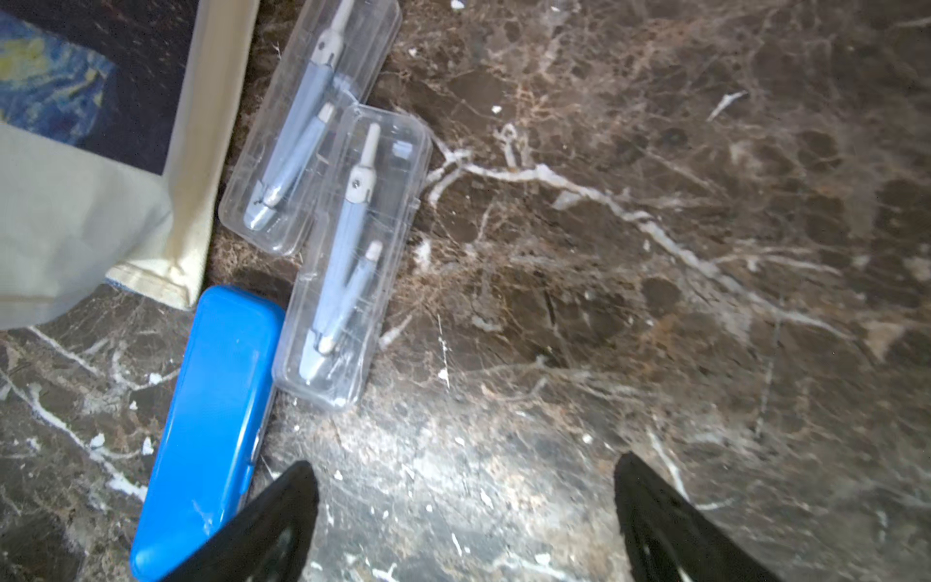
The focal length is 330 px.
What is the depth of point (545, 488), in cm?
15.5
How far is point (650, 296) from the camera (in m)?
0.15
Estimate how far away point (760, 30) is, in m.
0.14
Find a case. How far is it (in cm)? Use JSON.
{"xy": [370, 199], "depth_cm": 16.3}
